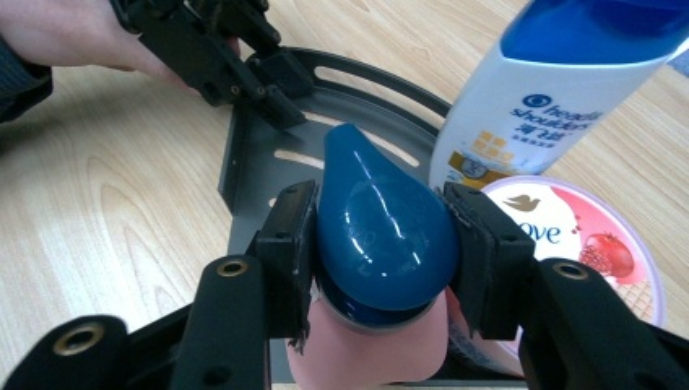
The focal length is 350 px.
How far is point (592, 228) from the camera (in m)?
0.171
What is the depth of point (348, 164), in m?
0.107
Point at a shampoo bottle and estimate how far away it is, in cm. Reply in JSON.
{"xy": [551, 98], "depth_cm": 13.7}
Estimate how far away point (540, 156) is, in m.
0.168
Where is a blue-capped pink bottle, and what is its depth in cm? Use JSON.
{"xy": [382, 226], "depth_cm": 8.8}
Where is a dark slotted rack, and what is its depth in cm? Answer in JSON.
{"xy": [260, 163], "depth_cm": 25.9}
